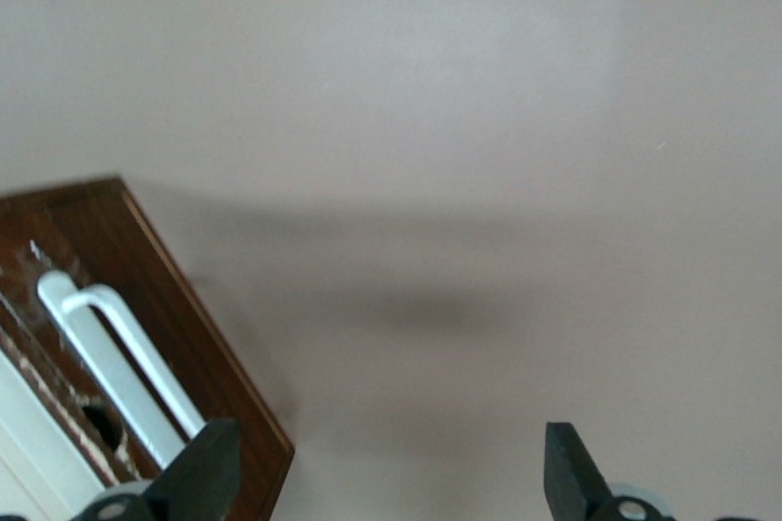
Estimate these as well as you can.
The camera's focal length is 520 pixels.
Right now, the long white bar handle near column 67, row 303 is 302 millimeters from the gripper tips.
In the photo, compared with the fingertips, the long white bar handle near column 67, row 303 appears higher.
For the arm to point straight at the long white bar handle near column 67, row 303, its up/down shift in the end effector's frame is 26 millimeters down.
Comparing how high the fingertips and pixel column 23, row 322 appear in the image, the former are lower.
